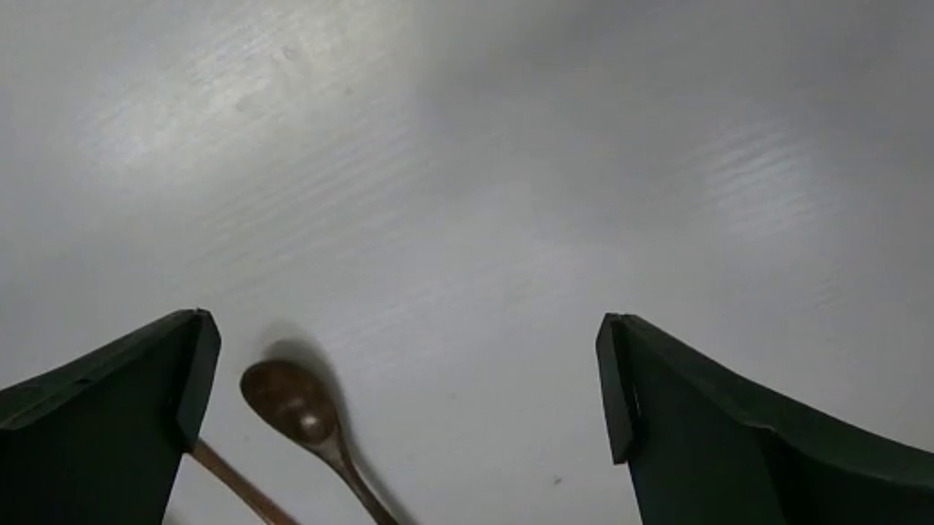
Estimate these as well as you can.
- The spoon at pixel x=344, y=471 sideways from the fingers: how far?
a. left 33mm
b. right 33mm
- a
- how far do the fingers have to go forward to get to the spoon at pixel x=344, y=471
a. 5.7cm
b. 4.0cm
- b
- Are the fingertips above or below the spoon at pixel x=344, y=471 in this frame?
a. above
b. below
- a
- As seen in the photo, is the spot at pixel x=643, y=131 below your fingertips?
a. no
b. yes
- a
